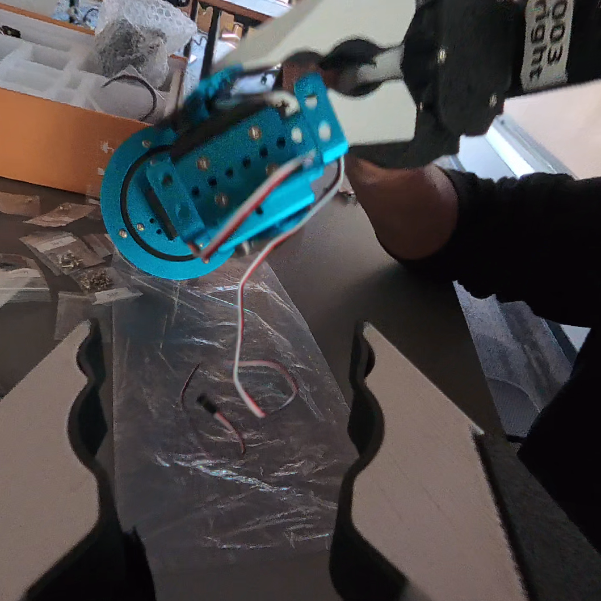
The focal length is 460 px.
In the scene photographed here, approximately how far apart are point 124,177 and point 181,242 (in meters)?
0.03

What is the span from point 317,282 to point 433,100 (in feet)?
0.90

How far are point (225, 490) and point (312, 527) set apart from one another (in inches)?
2.30

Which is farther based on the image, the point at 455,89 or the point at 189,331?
the point at 189,331

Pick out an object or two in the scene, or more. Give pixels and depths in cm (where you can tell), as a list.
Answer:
- dark table (385,269): 58.7 cm
- assembly (219,180): 17.1 cm
- clear plastic bag (219,457)

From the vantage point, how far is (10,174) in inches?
17.88

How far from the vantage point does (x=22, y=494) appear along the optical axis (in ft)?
0.22

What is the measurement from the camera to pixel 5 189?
442 mm

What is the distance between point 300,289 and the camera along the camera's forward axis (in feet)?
1.58

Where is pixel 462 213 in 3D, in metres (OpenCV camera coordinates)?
(0.157, -0.082, 0.515)

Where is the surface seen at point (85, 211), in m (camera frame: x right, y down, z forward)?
(-0.220, -0.087, 0.451)

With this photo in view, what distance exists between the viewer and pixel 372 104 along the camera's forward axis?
0.23 metres

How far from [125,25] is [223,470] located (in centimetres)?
61.5

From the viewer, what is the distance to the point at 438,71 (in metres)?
0.24

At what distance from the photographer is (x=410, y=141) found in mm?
244

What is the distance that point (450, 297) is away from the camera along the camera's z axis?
0.58 metres

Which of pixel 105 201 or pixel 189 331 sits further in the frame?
pixel 189 331
